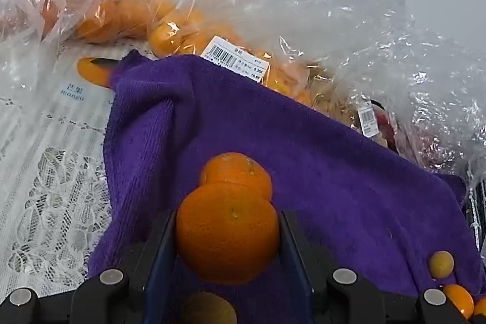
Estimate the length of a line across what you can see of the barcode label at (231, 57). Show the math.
Actual size ≈ 6.1 cm
Edges: (206, 45), (267, 74)
Apparent size = √((267 - 206)² + (74 - 45)²) = 68 px
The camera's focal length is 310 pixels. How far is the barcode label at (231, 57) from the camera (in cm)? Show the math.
Distance from the camera = focal length · actual size / apparent size = 310 · 6.1 / 68 = 27.8 cm
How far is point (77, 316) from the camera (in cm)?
5.8
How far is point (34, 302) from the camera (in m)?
0.06
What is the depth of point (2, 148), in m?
0.14
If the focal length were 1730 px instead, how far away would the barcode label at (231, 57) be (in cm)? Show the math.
Distance from the camera = focal length · actual size / apparent size = 1730 · 6.1 / 68 = 155.2 cm
